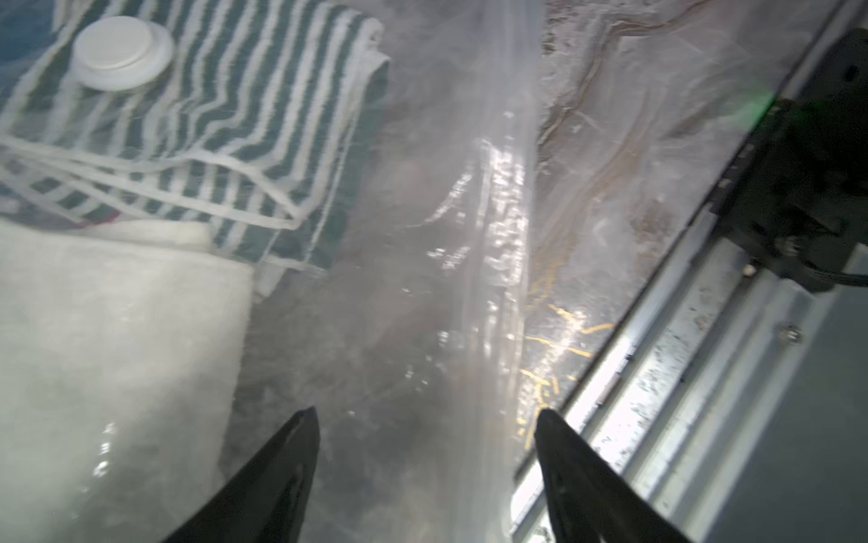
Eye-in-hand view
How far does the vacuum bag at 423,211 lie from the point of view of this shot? 0.20 m
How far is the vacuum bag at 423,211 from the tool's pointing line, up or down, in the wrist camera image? up by 0.02 m
